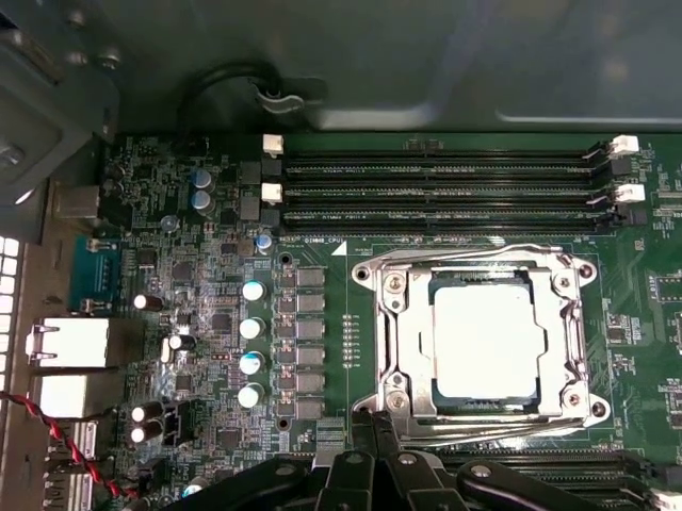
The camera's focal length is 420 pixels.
1. Let me know the depth of the cpu cover at 410,341. Report lengths in centimeters. Roughly is fine. Number only.
17
2. Let me know the depth of the green motherboard at 214,320. Report lengths in centimeters. Roughly is fine. Number only.
17
3. Let me know the depth of the spot at 327,76. Report lengths in centimeters. Roughly is fine. Number only.
15
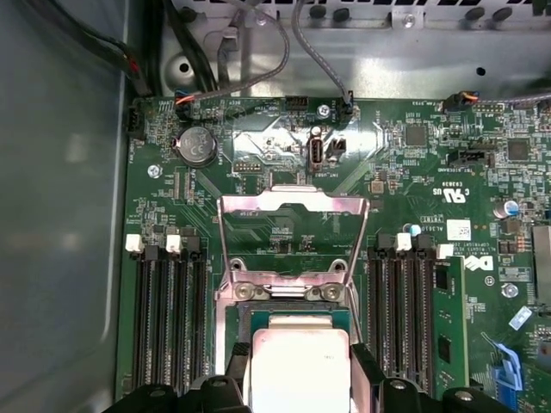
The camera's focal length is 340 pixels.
4. Let me know the depth of the spot at 58,312. Report lengths in centimeters. Roughly is fine. Number only.
14
5. Let me know the depth of the spot at 344,394. Report lengths in centimeters. Roughly is fine. Number only.
15
6. Let me know the depth of the spot at 337,230. Report lengths in centimeters. Roughly is fine. Number only.
19
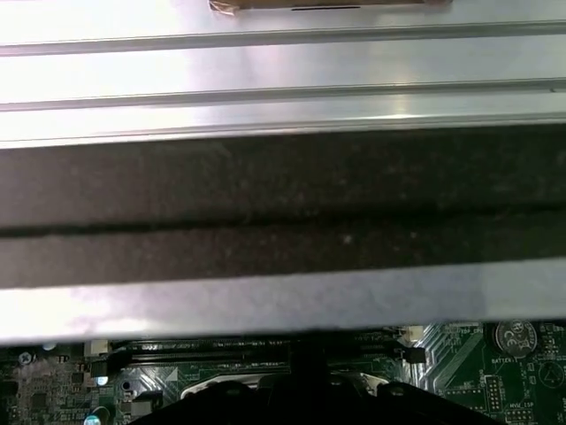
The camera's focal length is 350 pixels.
7. Let me know the depth of the spot at 441,376. Report lengths in centimeters. Roughly is fine. Number only.
17
8. Let me know the depth of the case wall at 266,204. Report lengths in centimeters. Roughly is fine. Number only.
3
9. Let me know the depth of the spot at 41,397. Report lengths in centimeters. Roughly is fine. Number only.
17
